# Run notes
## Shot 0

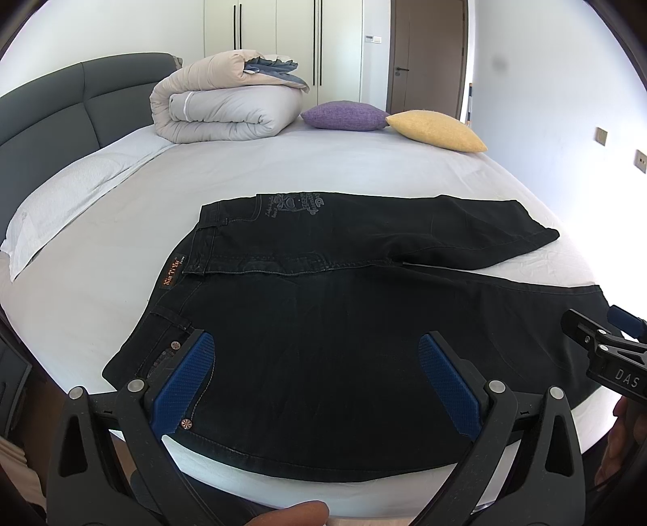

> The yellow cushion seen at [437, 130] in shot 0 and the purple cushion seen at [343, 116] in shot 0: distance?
About 47.3 cm
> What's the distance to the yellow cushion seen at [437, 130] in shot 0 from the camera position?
About 93.4 cm
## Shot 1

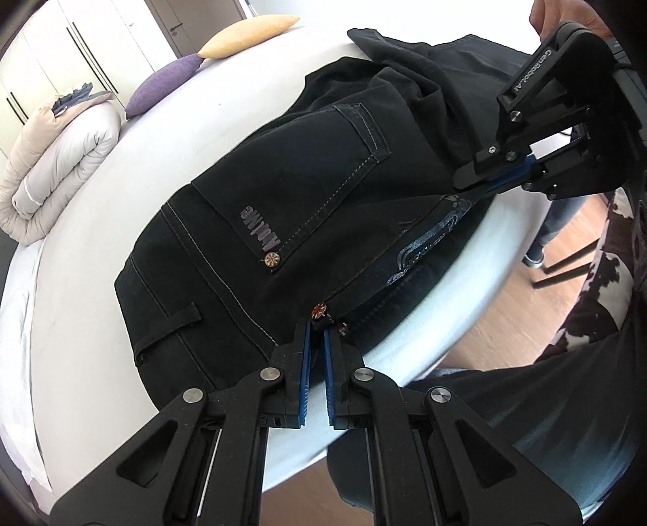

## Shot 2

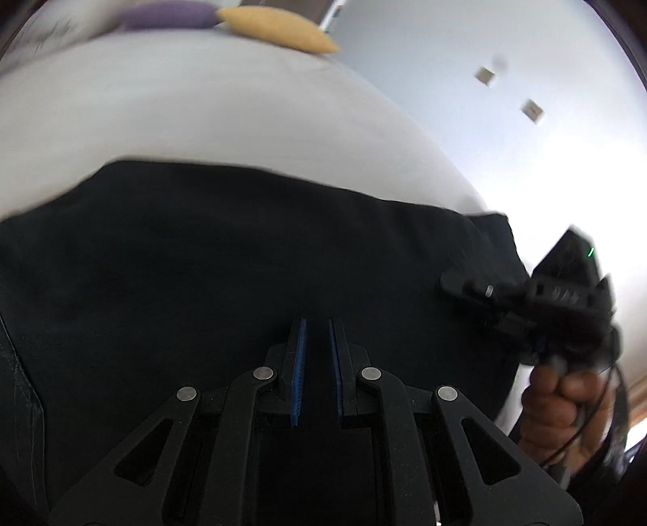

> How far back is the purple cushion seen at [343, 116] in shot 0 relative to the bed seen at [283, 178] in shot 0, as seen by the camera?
About 44.6 cm
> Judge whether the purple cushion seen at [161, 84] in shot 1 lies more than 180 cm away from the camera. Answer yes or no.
No
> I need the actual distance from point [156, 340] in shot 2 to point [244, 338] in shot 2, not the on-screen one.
About 4.5 cm
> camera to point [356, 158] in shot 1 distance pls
About 15.6 cm
